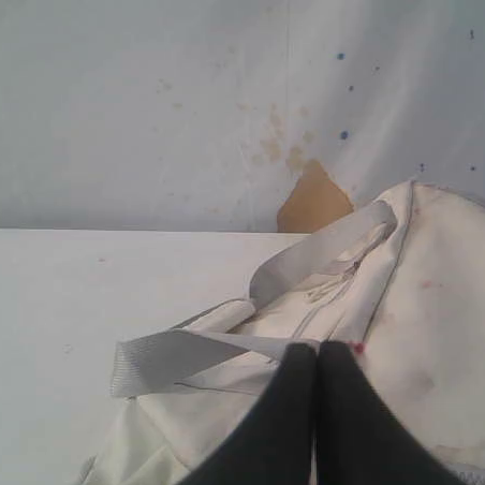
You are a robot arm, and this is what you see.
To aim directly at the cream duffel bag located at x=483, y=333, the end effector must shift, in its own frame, down.
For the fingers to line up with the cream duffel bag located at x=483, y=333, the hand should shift 118 mm to the right.
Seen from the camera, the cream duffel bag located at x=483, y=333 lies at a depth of 366 mm.
